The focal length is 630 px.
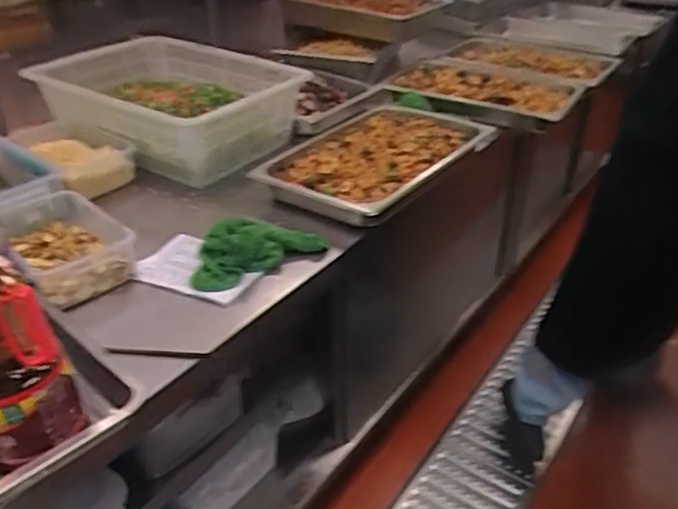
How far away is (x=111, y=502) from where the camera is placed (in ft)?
3.145

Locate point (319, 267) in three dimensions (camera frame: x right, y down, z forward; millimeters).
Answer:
(-34, 23, 1111)

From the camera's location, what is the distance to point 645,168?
1.285 m

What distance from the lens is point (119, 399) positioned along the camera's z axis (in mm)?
813

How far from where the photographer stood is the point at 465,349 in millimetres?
2065

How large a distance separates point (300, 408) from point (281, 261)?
61.7 cm

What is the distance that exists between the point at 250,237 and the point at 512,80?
0.901 m

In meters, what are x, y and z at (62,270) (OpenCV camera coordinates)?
(-0.441, 0.025, 1.035)

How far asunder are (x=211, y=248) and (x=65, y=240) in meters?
0.262

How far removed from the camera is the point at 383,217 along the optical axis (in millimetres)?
1149

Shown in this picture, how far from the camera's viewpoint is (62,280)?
1031 millimetres

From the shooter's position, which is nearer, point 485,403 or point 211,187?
point 211,187

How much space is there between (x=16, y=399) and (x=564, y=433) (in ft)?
5.008

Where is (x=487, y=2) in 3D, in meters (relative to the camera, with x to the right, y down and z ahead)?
(0.479, -0.813, 1.997)

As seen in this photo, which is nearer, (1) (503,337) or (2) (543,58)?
(2) (543,58)

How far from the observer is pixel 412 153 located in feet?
4.363

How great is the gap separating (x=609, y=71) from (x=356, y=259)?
1094 mm

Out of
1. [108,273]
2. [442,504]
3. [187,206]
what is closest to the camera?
[108,273]

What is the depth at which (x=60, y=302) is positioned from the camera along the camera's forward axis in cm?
103.3

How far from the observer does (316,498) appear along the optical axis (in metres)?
1.453

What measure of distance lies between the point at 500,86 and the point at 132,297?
3.511 feet

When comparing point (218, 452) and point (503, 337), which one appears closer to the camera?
point (218, 452)

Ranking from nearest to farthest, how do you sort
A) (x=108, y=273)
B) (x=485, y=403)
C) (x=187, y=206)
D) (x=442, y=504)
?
(x=108, y=273) → (x=187, y=206) → (x=442, y=504) → (x=485, y=403)
